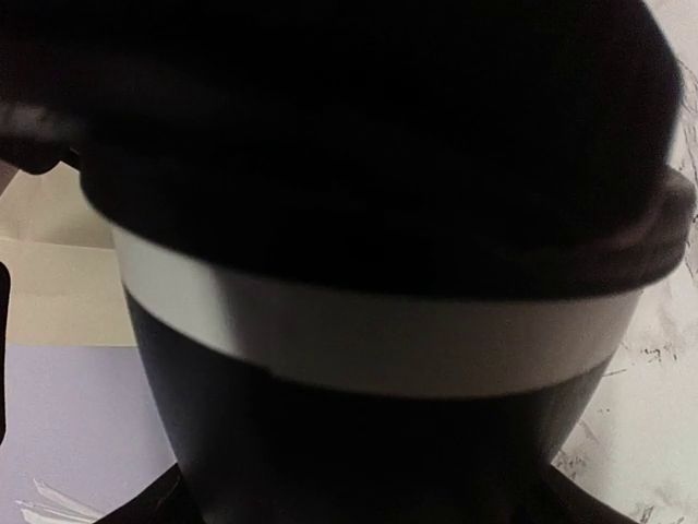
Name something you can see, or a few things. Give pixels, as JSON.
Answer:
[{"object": "cup", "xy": [382, 328]}]

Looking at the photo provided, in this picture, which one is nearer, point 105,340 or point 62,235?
point 62,235

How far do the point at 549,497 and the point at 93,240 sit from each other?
0.282 meters

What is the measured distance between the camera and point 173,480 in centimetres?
6.7

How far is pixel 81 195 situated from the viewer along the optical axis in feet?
0.774

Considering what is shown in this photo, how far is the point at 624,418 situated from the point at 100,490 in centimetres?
67.8

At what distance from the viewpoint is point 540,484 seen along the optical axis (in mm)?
66

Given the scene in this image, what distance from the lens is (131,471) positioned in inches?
18.41

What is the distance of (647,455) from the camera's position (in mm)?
95

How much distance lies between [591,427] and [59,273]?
1.066 ft

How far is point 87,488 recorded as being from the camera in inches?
16.15

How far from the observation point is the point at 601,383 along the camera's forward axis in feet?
0.371

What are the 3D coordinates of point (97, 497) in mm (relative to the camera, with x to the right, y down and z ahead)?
(-421, 370, 417)

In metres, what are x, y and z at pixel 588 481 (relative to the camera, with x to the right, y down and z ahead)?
(0.093, 0.085, 0.110)

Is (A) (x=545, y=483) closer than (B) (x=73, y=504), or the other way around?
(A) (x=545, y=483)

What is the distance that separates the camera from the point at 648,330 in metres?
0.102

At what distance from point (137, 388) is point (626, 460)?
2.049ft

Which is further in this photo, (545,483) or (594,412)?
(594,412)
